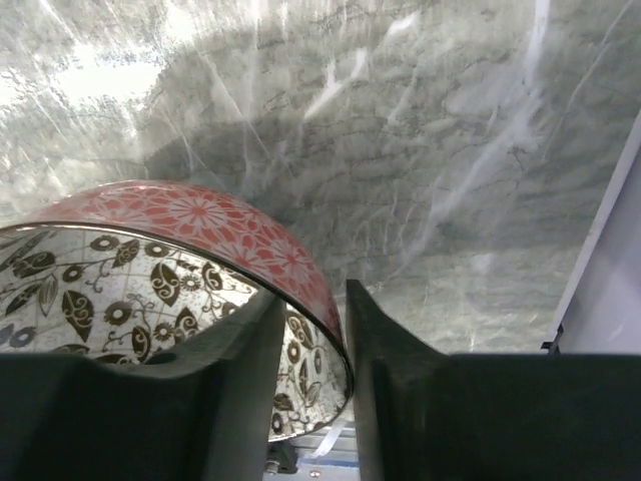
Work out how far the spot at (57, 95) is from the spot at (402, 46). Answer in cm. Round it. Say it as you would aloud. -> Eleven centimetres.
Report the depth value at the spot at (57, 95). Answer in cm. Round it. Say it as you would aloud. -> Twelve centimetres.
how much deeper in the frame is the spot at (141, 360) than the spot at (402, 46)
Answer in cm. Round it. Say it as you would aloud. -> Five centimetres.
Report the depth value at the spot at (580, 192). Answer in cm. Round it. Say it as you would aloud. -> Thirteen centimetres.
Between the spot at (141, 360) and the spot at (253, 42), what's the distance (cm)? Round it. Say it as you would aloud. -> Thirteen centimetres.
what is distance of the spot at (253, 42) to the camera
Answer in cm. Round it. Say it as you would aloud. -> Eleven centimetres.
